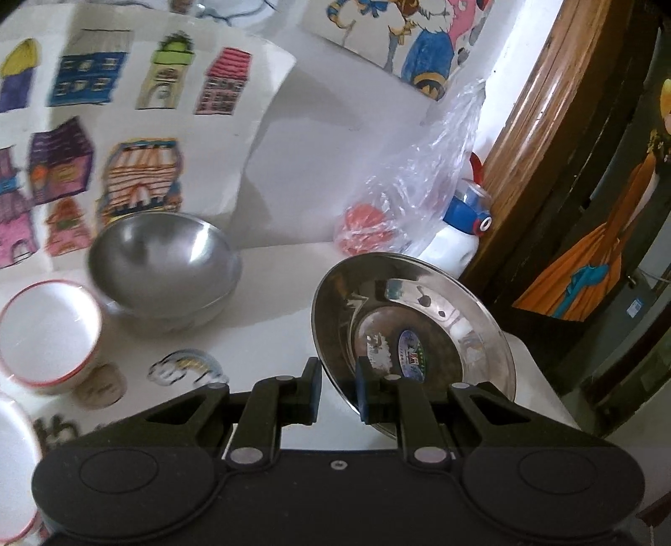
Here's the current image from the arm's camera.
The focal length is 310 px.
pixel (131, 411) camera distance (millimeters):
163
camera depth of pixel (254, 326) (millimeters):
268
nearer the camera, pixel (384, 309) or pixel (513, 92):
pixel (384, 309)
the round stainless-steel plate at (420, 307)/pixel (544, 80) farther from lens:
pixel (544, 80)
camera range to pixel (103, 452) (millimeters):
48
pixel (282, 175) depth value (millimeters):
321
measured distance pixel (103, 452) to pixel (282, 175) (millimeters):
316
